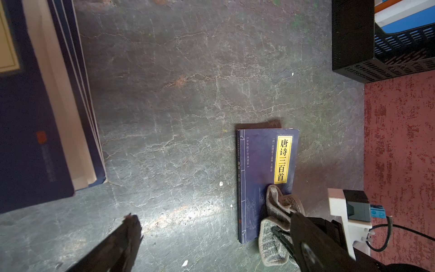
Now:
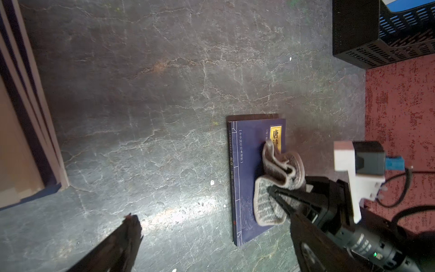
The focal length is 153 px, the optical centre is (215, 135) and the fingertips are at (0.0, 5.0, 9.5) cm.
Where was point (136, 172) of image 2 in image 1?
[158, 171]
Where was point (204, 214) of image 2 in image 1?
[213, 212]
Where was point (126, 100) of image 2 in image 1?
[152, 109]
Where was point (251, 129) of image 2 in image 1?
[257, 137]
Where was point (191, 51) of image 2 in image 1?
[207, 68]
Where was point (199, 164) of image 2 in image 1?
[210, 167]
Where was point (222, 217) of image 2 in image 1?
[229, 216]
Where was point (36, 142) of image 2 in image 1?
[93, 141]
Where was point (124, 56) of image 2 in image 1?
[153, 72]
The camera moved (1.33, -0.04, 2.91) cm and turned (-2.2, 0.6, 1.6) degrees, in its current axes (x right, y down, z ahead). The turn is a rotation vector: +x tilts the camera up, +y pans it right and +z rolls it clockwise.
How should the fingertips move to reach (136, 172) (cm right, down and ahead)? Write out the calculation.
In image 1: (158, 171)
Lens distortion: small
Without the rotation = (158, 171) rotated by (2.2, -0.6, -1.6) degrees = (158, 167)
Parallax in x = 158 - 136 = 22 px
Pixels from centre = 158 - 215 = -57 px
Depth = (focal length * move right - pixels from centre * move ahead) / parallax = (153 * 1.33 - (-57) * 2.91) / 22 = (203.49 - (-165.87)) / 22 = 369.36 / 22 = 16.8 cm
Right of the camera: about -8.7 cm
Down from the camera: about 3.9 cm
From the fingertips = (right, down, depth) - fingertips = (-8.7, 3.9, 16.8) - (0.0, 5.0, 9.5) = (-8.7, -1.1, 7.3) cm
Between the fingers? no
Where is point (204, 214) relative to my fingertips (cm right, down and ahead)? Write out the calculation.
In image 1: (213, 212)
Lens distortion: small
Without the rotation = (213, 212) rotated by (2.2, -0.6, -1.6) degrees = (213, 205)
Parallax in x = 213 - 204 = 9 px, too small to triangulate
Depth: about 22.1 cm
Right of the camera: about -1.6 cm
Down from the camera: about 10.8 cm
From the fingertips = (right, down, depth) - fingertips = (-1.6, 10.8, 22.1) - (0.0, 5.0, 9.5) = (-1.6, 5.8, 12.6) cm
Between the fingers? no
